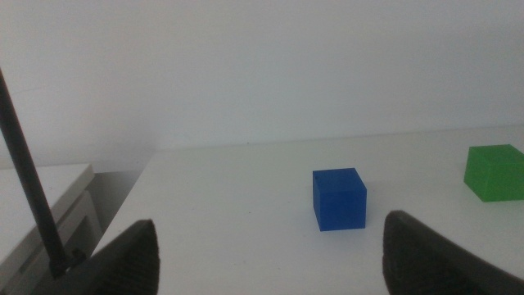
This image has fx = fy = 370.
Q: distance camera the blue cube at pixel (339, 188)
Report lengths in inches.
A: 16.1in
Q: How much further along its pointing direction must the tool tip go to reach the level of the thin dark rod? Report lengths in inches.
A: 11.3in
Q: State whether the thin dark rod appears left or right of the gripper.
A: left
Q: what's the side-to-side gap from the fingers to the blue cube at pixel (339, 188)
Report lengths in inches.
A: right by 3.2in
